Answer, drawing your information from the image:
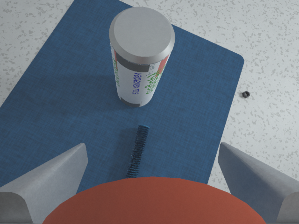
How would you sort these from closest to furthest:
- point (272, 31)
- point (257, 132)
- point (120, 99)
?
point (120, 99)
point (257, 132)
point (272, 31)

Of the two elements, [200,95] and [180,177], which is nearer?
[180,177]

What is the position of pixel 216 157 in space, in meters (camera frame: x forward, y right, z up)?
(0.262, 0.097, -0.065)

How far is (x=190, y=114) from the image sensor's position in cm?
27.2

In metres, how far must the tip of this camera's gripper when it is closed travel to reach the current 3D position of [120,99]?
0.153

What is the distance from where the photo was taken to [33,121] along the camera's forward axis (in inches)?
9.51

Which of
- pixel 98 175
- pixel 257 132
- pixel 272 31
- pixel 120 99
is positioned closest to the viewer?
pixel 98 175

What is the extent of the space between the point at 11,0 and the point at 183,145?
34.7cm

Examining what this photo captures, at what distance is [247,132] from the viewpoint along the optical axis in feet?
0.908

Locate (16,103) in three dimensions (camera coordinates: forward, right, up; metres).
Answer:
(0.245, -0.181, 0.012)

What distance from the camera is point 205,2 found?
32.8 centimetres

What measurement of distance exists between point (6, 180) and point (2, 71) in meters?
0.149

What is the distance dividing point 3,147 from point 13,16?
0.198 metres

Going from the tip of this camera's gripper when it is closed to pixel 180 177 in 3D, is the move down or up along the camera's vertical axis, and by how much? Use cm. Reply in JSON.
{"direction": "down", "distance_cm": 6.4}

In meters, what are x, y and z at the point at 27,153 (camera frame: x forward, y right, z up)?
(0.232, -0.156, -0.054)

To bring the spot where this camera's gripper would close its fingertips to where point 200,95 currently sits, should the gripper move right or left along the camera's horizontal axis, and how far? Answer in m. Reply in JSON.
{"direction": "right", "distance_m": 0.077}

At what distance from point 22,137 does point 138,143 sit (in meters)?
0.152

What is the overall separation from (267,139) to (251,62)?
0.132 m

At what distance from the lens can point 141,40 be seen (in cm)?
13.8

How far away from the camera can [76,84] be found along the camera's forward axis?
0.261 metres

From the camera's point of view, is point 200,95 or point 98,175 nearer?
point 98,175

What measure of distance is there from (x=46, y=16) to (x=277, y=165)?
1.381 ft

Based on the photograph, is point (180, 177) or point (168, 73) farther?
point (168, 73)

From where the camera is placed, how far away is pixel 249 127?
279 millimetres

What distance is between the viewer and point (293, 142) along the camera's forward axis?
0.282 metres

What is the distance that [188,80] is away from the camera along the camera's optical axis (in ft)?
0.933

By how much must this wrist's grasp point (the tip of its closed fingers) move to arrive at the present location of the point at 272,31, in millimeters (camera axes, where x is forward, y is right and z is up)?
(214, 223, 173)
